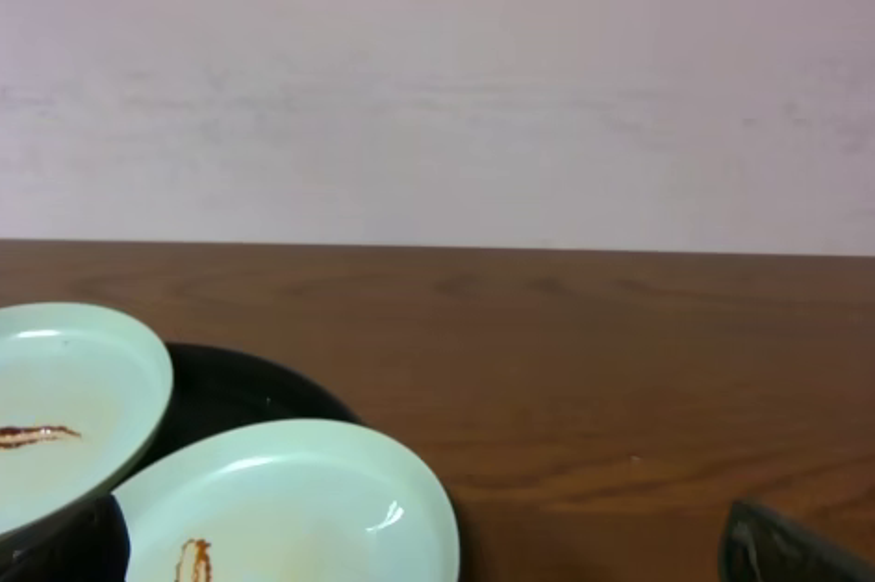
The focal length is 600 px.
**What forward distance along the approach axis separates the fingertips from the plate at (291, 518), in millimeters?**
About 150 millimeters

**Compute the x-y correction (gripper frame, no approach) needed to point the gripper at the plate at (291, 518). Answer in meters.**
0.06 meters left and 0.13 meters down

